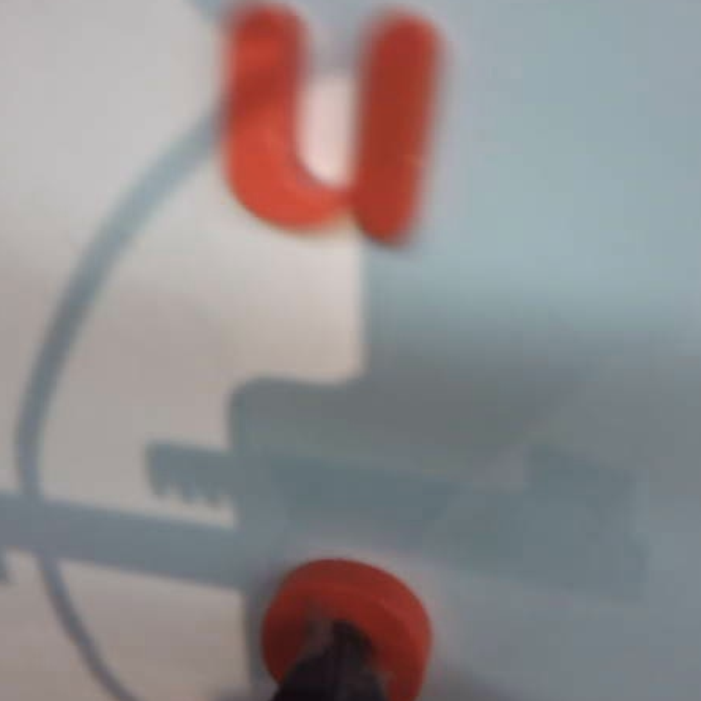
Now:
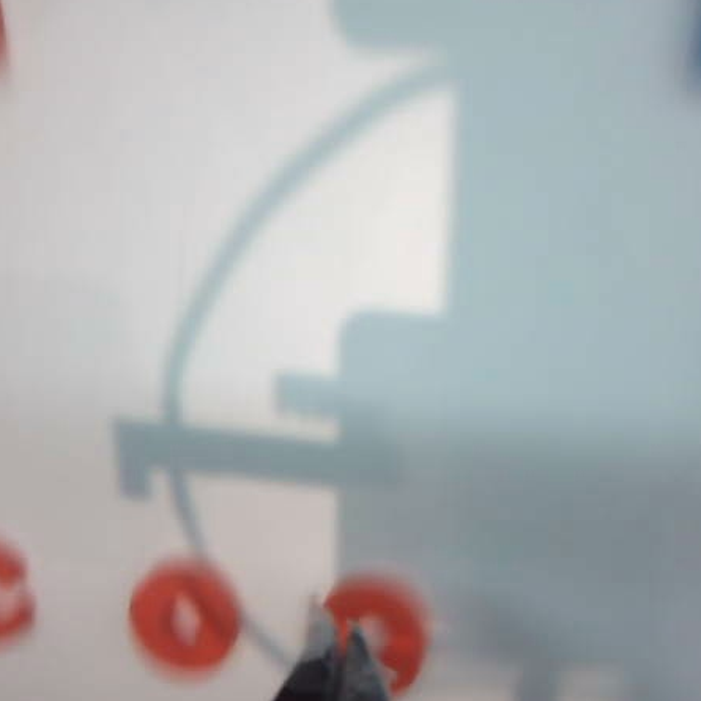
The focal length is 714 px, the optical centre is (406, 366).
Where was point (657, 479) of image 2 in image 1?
out of view
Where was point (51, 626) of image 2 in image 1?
out of view
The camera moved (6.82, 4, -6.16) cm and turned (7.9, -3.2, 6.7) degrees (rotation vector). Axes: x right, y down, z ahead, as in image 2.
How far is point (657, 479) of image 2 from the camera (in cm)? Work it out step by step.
In image 1: out of view, so can't triangulate
Depth by eye ≈ 13.6 cm
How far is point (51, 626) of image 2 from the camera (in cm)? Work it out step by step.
In image 1: out of view, so can't triangulate
Depth by eye ≈ 17.4 cm
